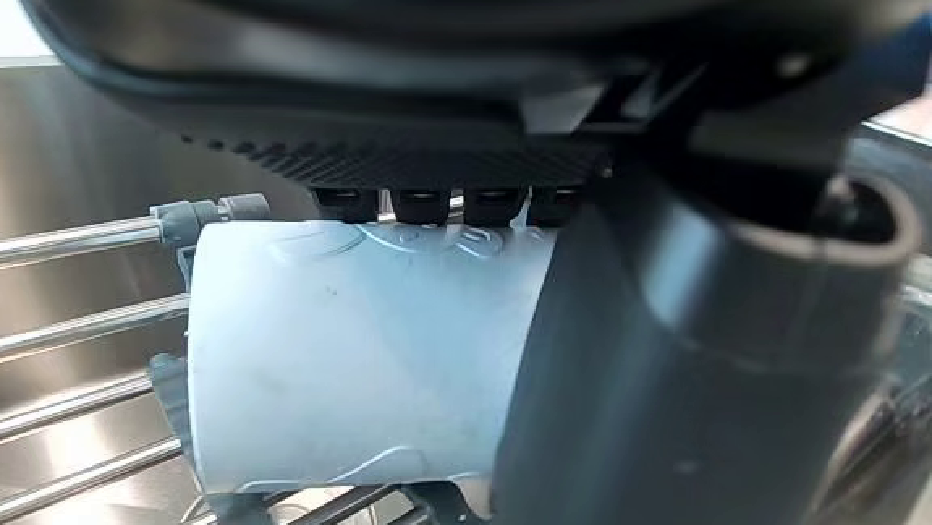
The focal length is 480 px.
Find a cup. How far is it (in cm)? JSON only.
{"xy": [358, 358], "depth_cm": 7.9}
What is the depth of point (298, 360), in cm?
7.7
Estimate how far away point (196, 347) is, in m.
0.074
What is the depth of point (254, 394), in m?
0.076
